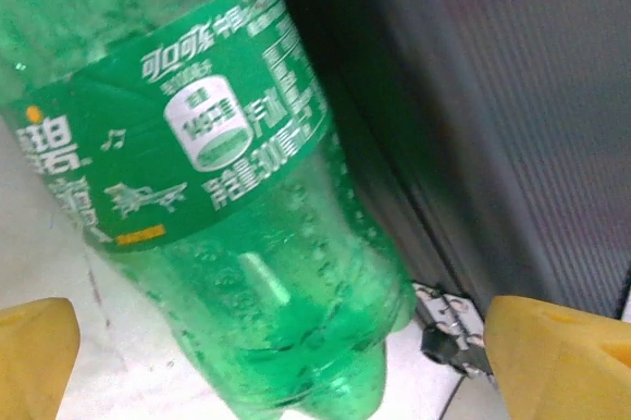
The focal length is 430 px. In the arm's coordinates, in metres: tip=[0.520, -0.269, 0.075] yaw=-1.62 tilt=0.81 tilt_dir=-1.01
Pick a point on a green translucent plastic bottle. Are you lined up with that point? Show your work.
Green translucent plastic bottle: pixel (186, 148)
Where the gripper would land if lowered vertically: (280, 321)
Offset right in the picture ≈ -0.028 m
Offset up in the picture ≈ 0.038 m
Picture right, in the arm's axes = (cos(yaw), sin(yaw)) = (cos(-1.62), sin(-1.62)) = (-0.049, -0.999)
Picture up, in the arm's axes = (-sin(yaw), cos(yaw)) = (0.999, -0.049)
Move = offset right · picture right + offset up · picture up = -0.028 · (-0.049, -0.999) + 0.038 · (0.999, -0.049) = (0.039, 0.026) m
Goal = tip + move = (0.520, -0.269) + (0.039, 0.026) = (0.559, -0.243) m
Length of the move = √(0.039² + 0.026²) = 0.047 m
Lined up (within 0.02 m)? 0.047 ≥ 0.02, so no
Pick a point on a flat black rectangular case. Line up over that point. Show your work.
Flat black rectangular case: pixel (479, 61)
Where the gripper would land if lowered vertically: (280, 321)
Offset right in the picture ≈ 0.045 m
Offset up in the picture ≈ 0.058 m
Picture right, in the arm's axes = (cos(yaw), sin(yaw)) = (cos(-1.62), sin(-1.62)) = (-0.049, -0.999)
Picture up, in the arm's axes = (-sin(yaw), cos(yaw)) = (0.999, -0.049)
Move = offset right · picture right + offset up · picture up = 0.045 · (-0.049, -0.999) + 0.058 · (0.999, -0.049) = (0.056, -0.048) m
Goal = tip + move = (0.520, -0.269) + (0.056, -0.048) = (0.576, -0.317) m
Length of the move = √(0.056² + (-0.048)²) = 0.074 m
Already lined up (within 0.02 m)? 0.074 ≥ 0.02, so no
